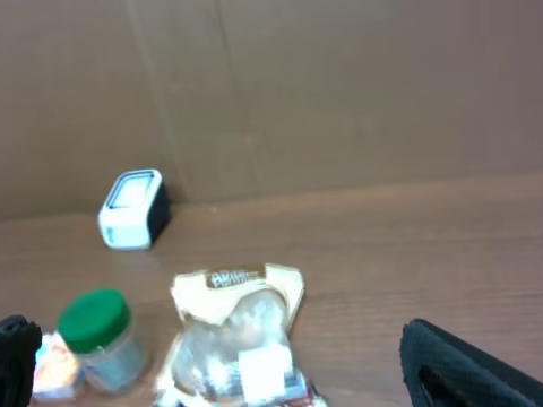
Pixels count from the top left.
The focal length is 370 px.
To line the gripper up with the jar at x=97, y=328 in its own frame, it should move 11.8 cm to the left and 17.1 cm down.
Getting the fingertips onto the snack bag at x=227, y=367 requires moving 0.0 cm to the right, 18.1 cm down and 14.8 cm forward.
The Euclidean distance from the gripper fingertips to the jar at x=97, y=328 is 27.5 cm.
